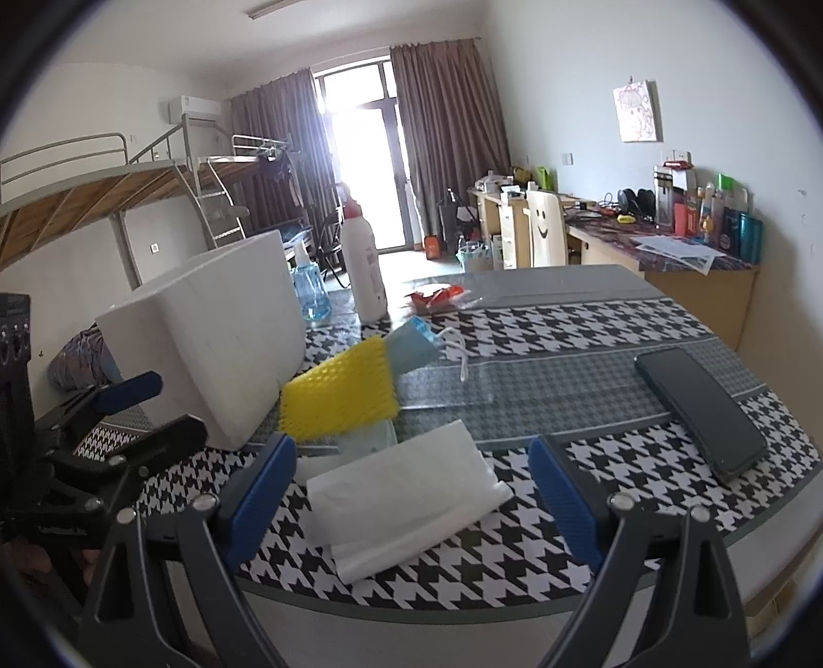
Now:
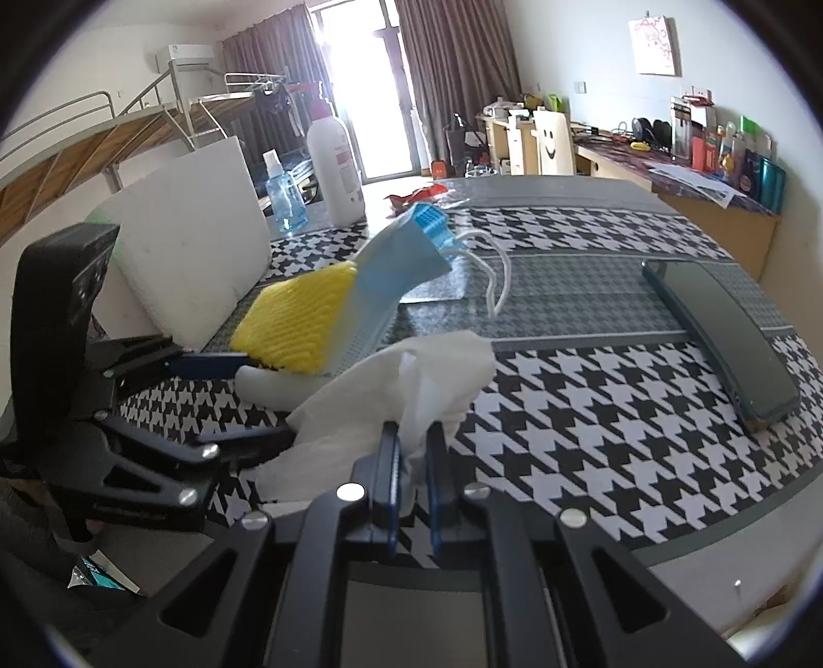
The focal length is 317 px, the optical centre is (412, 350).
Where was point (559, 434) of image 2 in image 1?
hidden
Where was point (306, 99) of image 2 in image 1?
[307, 168]
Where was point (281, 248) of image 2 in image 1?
[310, 339]
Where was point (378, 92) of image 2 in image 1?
[374, 165]
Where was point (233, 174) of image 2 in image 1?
[277, 270]
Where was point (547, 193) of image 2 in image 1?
[549, 289]
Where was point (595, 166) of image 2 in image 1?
[586, 245]
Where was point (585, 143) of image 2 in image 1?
[576, 222]
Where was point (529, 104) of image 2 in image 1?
[519, 177]
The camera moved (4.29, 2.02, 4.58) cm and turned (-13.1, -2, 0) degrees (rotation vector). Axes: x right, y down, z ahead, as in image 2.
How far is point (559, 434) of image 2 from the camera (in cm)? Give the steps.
Same point in image 1: hidden, so can't triangulate
Depth ≈ 13.0 cm
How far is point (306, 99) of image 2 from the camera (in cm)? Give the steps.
Same point in image 1: (307, 168)
Lens distortion: too large to triangulate
Depth ≈ 255.1 cm
